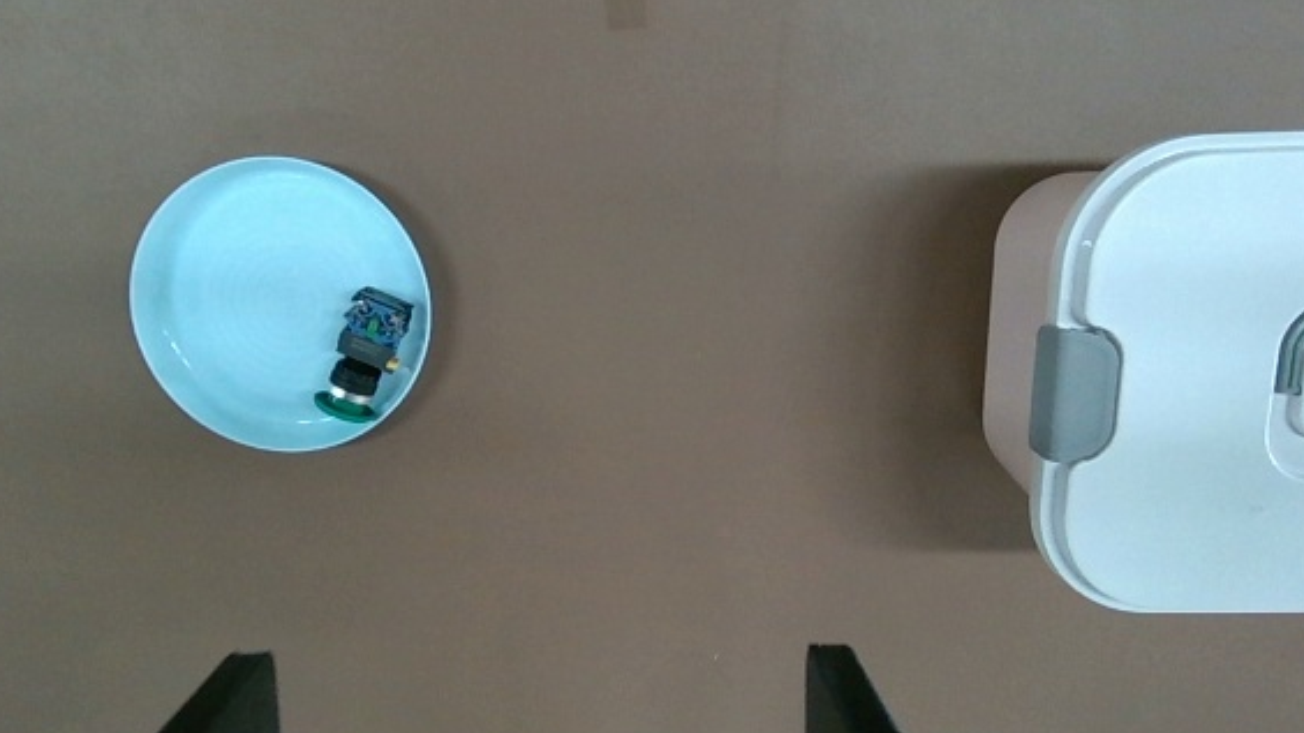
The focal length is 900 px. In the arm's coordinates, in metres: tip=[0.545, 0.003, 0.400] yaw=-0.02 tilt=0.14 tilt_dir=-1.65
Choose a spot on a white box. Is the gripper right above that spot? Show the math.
White box: at (1210, 384)
Where the gripper would land: (591, 279)
Gap right in the picture ≈ 0.291 m
Gap up in the picture ≈ -0.029 m
Picture right, in the arm's axes = (cos(yaw), sin(yaw)) = (cos(-0.02), sin(-0.02)) = (1.000, -0.020)
Picture up, in the arm's axes = (-sin(yaw), cos(yaw)) = (0.020, 1.000)
Move = gap right × picture right + gap up × picture up = 0.291 × (1.000, -0.020) + (-0.029) × (0.020, 1.000) = (0.290, -0.035) m
Target = tip + move = (0.545, 0.003) + (0.290, -0.035) = (0.835, -0.032) m
Length of the move = √(0.290² + (-0.035)²) = 0.292 m
Lined up (within 0.02 m)? 0.292 ≥ 0.02, so no
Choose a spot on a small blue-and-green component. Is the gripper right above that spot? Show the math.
Small blue-and-green component: at (366, 352)
Where the gripper would land: (591, 279)
Gap right in the picture ≈ -0.136 m
Gap up in the picture ≈ -0.036 m
Picture right, in the arm's axes = (cos(yaw), sin(yaw)) = (cos(-0.02), sin(-0.02)) = (1.000, -0.020)
Picture up, in the arm's axes = (-sin(yaw), cos(yaw)) = (0.020, 1.000)
Move = gap right × picture right + gap up × picture up = -0.136 × (1.000, -0.020) + (-0.036) × (0.020, 1.000) = (-0.137, -0.033) m
Target = tip + move = (0.545, 0.003) + (-0.137, -0.033) = (0.408, -0.030) m
Length of the move = √((-0.137)² + (-0.033)²) = 0.141 m
Lined up (within 0.02 m)? 0.141 ≥ 0.02, so no
